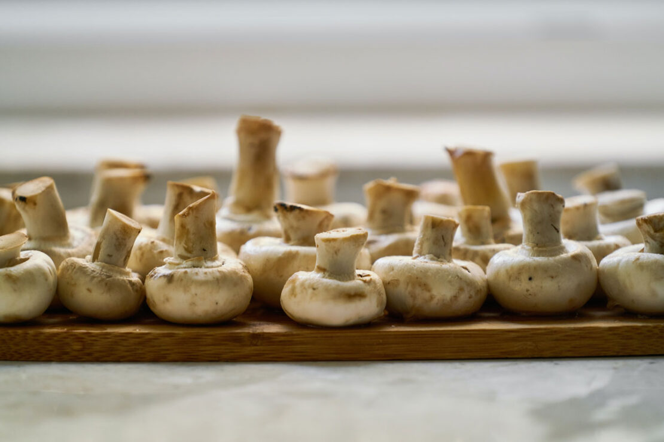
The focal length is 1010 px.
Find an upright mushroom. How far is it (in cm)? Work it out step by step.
Pixel: (251, 186)
Edges: (237, 250), (261, 118)
Span in the image = sqrt((261 - 237)^2 + (250 - 118)^2) = 134 px
Actual span ≈ 5.8 cm
Depth = focal length * actual span / span in the image = 1010 * 5.8 / 134 = 43.7 cm
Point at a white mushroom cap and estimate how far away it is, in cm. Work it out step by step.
Pixel: (198, 273)
Edges: (198, 322), (200, 199)
Span in the image = sqrt((200 - 198)^2 + (322 - 199)^2) = 123 px
Actual span ≈ 4.3 cm
Depth = focal length * actual span / span in the image = 1010 * 4.3 / 123 = 35.3 cm
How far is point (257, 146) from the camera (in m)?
0.43
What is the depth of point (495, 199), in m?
0.43
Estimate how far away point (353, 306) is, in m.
0.34
